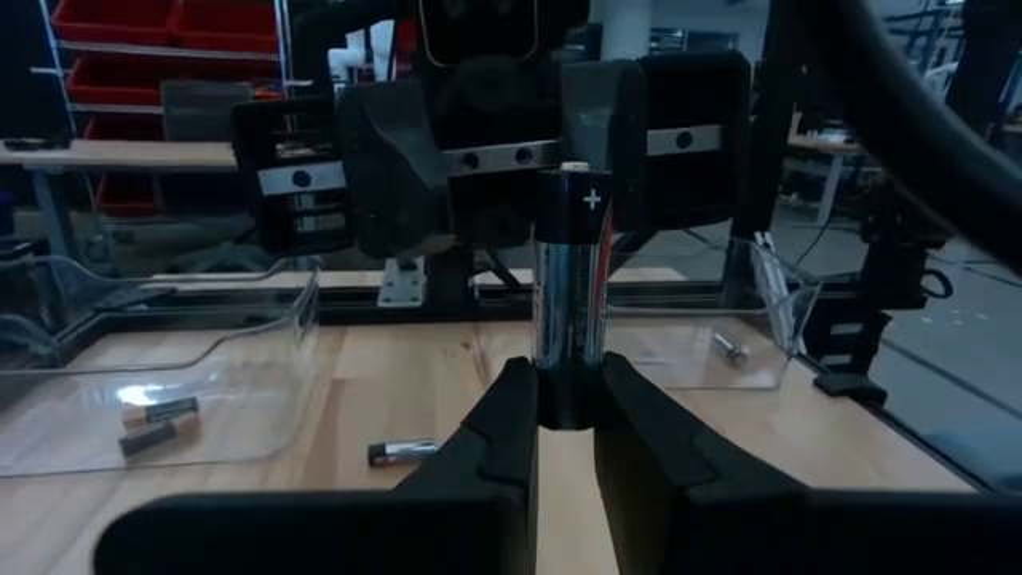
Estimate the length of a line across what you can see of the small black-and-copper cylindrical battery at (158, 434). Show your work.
Real size ≈ 5.3 cm
Edge pixels: (120, 448), (199, 421)
Apparent size = sqrt((199 - 120)^2 + (448 - 421)^2) = 83 px
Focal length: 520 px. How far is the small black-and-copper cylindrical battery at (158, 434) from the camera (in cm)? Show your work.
Depth = focal length * real size / apparent size = 520 * 5.3 / 83 = 33.2 cm
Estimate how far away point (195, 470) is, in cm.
35.4
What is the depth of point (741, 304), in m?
0.633
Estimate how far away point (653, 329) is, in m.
0.533
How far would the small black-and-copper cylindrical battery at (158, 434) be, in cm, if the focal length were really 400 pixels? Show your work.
Depth = focal length * real size / apparent size = 400 * 5.3 / 83 = 25.5 cm
